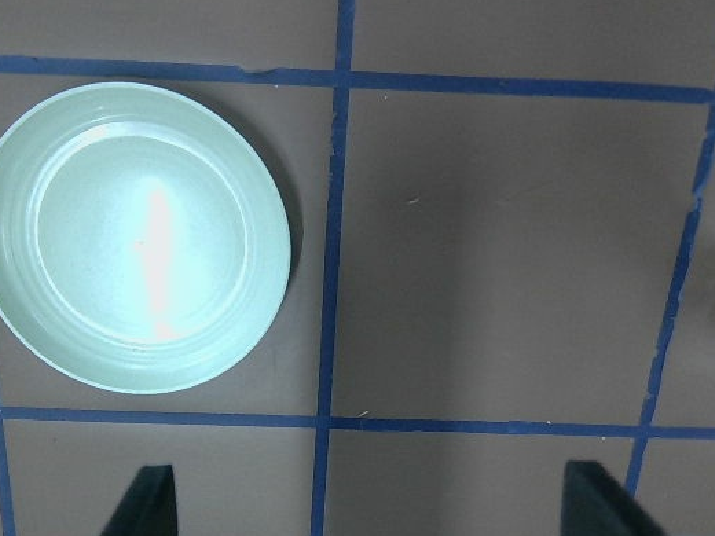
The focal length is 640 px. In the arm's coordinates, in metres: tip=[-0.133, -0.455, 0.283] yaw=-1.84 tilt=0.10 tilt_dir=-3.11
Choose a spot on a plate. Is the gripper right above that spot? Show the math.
Plate: pixel (132, 231)
Going straight down, the gripper lands at: (335, 250)
Error right in the picture ≈ -0.132 m
Error up in the picture ≈ 0.017 m
Picture right, in the arm's axes = (cos(yaw), sin(yaw)) = (cos(-1.84), sin(-1.84)) = (-0.266, -0.964)
Picture up, in the arm's axes = (-sin(yaw), cos(yaw)) = (0.964, -0.266)
Move = error right × picture right + error up × picture up = -0.132 × (-0.266, -0.964) + 0.017 × (0.964, -0.266) = (0.052, 0.123) m
New position = tip + move = (-0.133, -0.455) + (0.052, 0.123) = (-0.081, -0.332) m
Distance to move = √(0.052² + 0.123²) = 0.134 m
Lined up (within 0.02 m)? 0.134 ≥ 0.02, so no
